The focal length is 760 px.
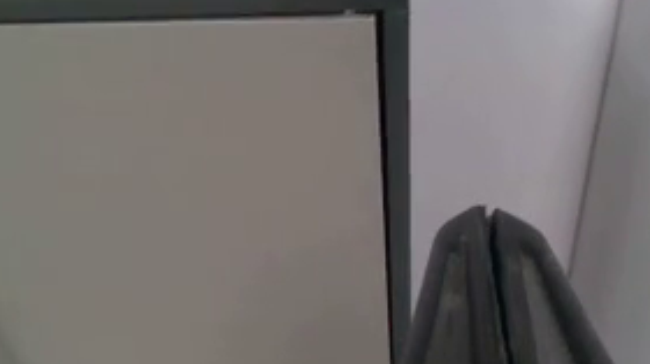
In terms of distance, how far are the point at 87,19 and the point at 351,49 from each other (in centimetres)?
8.8

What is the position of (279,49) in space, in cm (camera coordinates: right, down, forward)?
(-1.5, -4.4, 27.2)

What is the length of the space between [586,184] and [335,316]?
0.360 m

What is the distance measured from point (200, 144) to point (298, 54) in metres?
0.055

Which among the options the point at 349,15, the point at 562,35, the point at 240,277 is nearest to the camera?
the point at 349,15

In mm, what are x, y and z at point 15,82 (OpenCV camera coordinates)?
(-108, -34, 293)

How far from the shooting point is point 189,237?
33.0 cm

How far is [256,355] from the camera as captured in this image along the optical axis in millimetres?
376

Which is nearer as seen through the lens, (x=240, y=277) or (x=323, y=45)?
(x=323, y=45)

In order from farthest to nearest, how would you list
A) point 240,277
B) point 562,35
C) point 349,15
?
1. point 562,35
2. point 240,277
3. point 349,15

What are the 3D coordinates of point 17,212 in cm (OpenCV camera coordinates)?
(-12.4, 1.4, 33.2)

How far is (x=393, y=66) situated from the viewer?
27.2 centimetres

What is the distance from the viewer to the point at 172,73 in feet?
0.929

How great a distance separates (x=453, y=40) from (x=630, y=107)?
0.440 ft

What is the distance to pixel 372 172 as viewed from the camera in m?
0.300

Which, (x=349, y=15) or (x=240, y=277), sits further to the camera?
(x=240, y=277)

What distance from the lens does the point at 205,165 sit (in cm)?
30.6

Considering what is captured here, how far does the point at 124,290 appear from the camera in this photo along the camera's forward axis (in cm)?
35.5

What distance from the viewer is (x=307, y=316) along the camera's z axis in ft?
1.161

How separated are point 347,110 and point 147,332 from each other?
160 millimetres

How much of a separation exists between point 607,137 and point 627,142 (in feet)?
0.154

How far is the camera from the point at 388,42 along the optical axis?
26.8 centimetres

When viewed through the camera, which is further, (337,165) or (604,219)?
(604,219)
